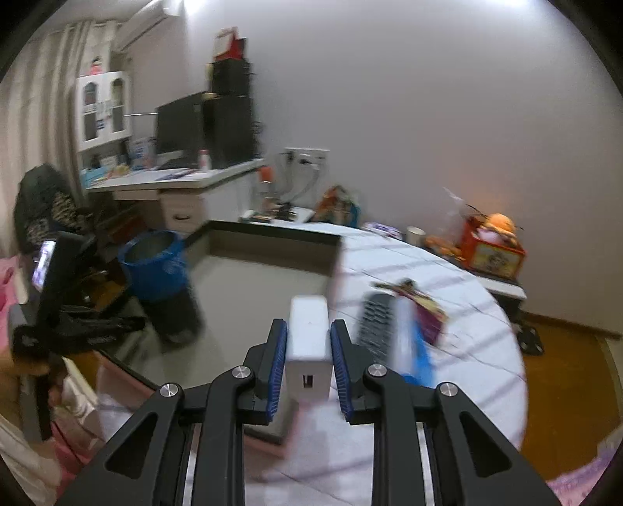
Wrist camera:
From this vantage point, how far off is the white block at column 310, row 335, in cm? 10.7
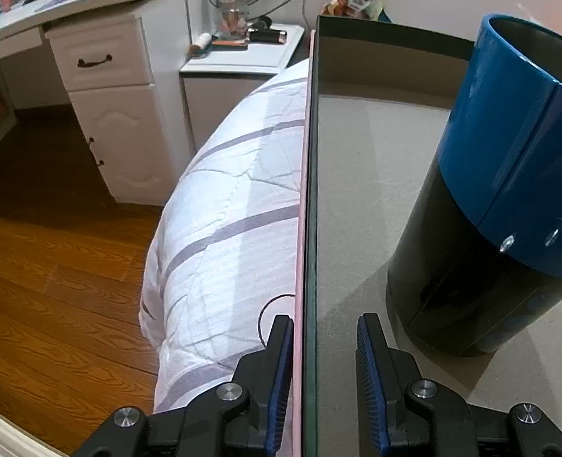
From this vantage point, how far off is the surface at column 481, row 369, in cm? 11.5
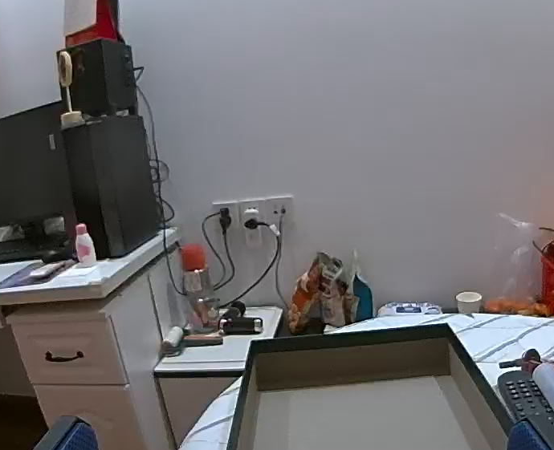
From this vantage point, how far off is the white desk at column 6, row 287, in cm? 108.6
